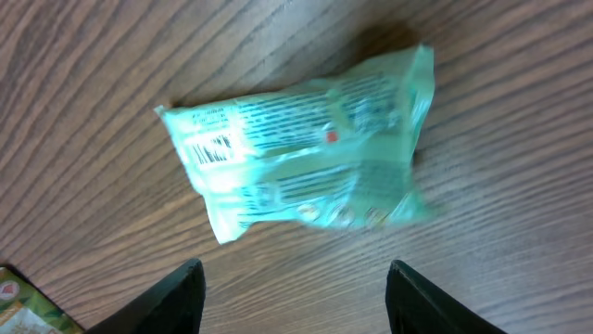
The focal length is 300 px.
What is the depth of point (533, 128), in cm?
13.8
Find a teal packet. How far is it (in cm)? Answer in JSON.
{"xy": [295, 153], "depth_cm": 13.7}
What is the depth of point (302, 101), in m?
0.13
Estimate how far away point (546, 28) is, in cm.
11.9
